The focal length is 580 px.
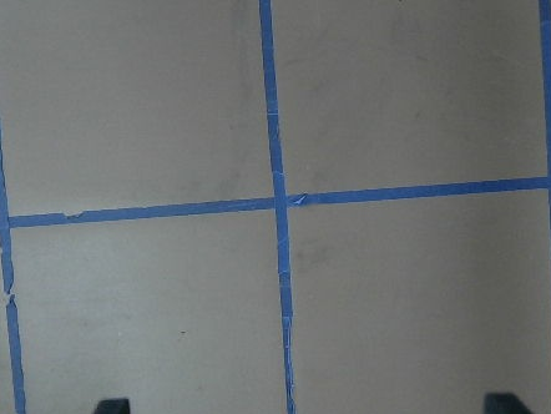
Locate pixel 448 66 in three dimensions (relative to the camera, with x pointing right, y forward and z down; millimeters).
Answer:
(148, 499, -120)

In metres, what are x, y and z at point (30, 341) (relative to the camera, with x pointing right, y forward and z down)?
(-0.217, 0.507, 0.119)

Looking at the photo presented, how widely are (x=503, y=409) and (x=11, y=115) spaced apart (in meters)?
0.48

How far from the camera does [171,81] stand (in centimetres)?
49.8

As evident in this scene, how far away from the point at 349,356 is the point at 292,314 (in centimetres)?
6.2

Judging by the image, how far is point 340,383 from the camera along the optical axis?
51.2 cm

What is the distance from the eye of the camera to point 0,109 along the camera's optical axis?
0.50 m

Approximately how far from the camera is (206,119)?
0.50m

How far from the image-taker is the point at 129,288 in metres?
0.51

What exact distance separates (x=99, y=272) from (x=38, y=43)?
8.13 inches

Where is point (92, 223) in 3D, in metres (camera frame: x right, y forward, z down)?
(-0.160, 0.503, 0.015)

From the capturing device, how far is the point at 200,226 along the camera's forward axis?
505 millimetres

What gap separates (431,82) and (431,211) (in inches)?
4.35

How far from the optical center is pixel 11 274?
0.51 m

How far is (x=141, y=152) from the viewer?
0.50m

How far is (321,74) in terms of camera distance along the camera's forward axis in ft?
1.64

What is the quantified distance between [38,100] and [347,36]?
0.27m

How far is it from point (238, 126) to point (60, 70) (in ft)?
0.53
